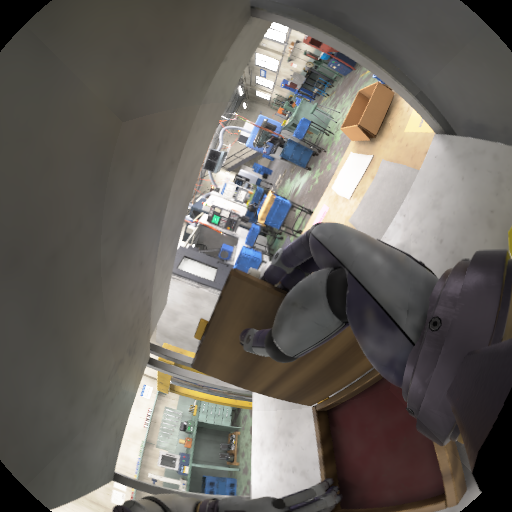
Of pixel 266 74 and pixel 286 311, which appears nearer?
pixel 286 311

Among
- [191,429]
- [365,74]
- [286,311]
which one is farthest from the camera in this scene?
[365,74]

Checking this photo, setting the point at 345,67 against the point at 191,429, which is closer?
the point at 191,429

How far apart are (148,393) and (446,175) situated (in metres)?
4.46

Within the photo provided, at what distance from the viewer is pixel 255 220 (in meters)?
5.20

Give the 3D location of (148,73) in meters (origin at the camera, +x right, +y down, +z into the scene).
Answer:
(-0.080, -0.136, 0.086)

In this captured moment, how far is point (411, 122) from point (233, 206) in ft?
20.43

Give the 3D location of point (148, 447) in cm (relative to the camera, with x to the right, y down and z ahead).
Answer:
(-183.9, 327.7, 185.2)

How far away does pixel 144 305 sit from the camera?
343 millimetres

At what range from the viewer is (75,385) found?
0.11 metres

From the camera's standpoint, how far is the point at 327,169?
3.18 metres

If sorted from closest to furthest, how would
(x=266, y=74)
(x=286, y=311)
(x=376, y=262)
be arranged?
(x=376, y=262) < (x=286, y=311) < (x=266, y=74)

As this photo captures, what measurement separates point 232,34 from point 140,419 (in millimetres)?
4363

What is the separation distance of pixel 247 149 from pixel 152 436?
16844 millimetres

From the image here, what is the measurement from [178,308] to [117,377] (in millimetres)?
3013

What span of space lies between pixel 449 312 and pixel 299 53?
790.6cm

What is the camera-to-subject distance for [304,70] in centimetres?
466.3

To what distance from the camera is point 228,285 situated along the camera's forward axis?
17.3cm

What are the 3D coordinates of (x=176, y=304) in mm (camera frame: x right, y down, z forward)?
(-1287, 785, 2953)

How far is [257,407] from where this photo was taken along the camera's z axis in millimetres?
496

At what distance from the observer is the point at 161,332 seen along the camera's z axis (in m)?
3.36

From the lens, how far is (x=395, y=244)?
0.28 metres

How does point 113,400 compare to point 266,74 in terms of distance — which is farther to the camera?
point 266,74
